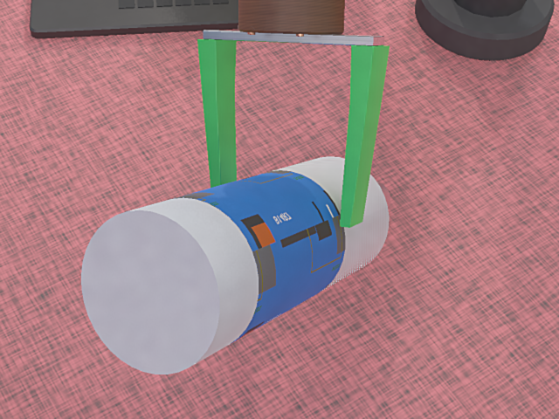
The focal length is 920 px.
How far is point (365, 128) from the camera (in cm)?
56.4
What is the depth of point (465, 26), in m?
0.895
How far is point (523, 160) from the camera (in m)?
0.837
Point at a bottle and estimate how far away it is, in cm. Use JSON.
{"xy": [224, 262], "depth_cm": 46.6}
